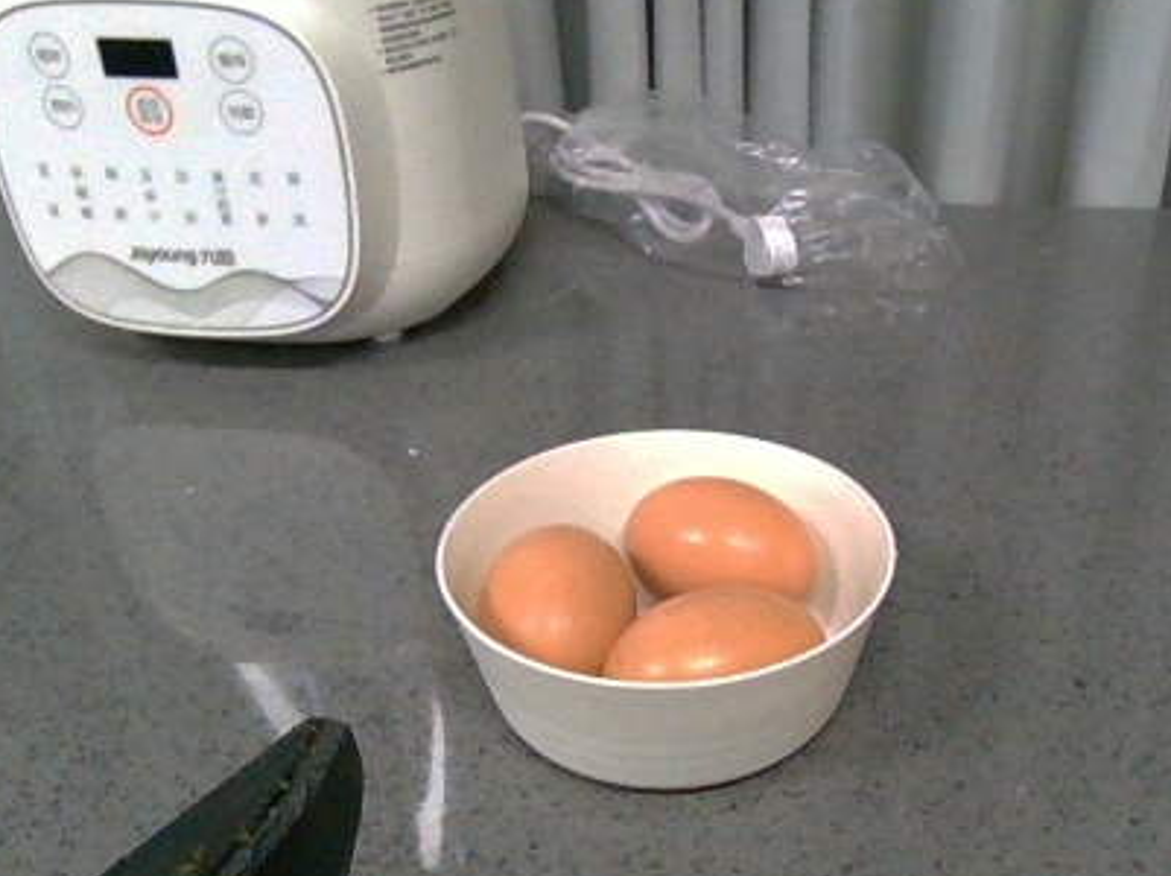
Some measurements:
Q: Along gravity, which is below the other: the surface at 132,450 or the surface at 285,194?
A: the surface at 132,450
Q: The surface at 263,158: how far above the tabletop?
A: 9.6 cm
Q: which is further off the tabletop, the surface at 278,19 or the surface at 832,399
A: the surface at 278,19
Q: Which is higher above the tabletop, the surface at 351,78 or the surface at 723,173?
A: the surface at 351,78
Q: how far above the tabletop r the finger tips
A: 14.4 cm
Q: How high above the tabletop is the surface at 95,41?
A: 13.8 cm
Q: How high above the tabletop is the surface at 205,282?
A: 4.5 cm
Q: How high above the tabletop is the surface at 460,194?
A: 6.6 cm
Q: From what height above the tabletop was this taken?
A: 21.5 cm
